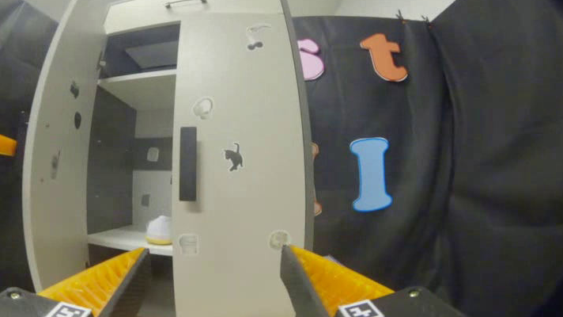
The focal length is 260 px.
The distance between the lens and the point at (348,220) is 38.1in.
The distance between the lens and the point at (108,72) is 21.5in.
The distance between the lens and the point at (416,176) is 38.4in.
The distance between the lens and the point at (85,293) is 2.7in.
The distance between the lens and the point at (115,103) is 24.3in.
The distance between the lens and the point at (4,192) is 22.2in.
